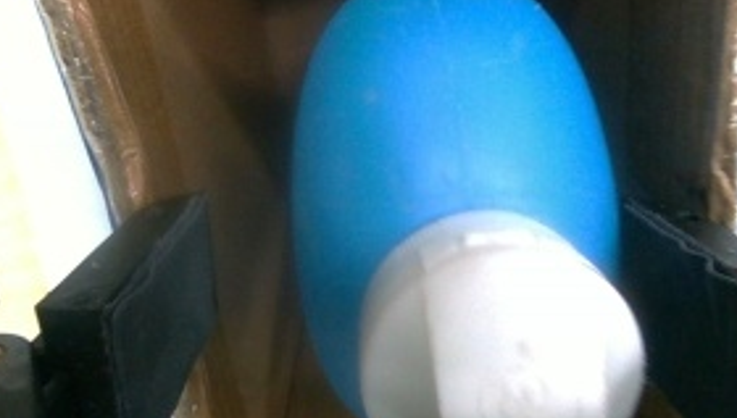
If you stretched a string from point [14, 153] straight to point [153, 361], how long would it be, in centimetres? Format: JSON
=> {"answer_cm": 24.1}
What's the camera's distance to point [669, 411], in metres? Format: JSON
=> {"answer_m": 0.095}
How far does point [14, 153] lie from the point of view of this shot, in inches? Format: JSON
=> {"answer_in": 10.3}
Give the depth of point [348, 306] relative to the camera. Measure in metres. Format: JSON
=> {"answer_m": 0.073}
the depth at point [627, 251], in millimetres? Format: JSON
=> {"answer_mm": 85}
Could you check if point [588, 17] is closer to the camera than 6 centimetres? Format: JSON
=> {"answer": false}
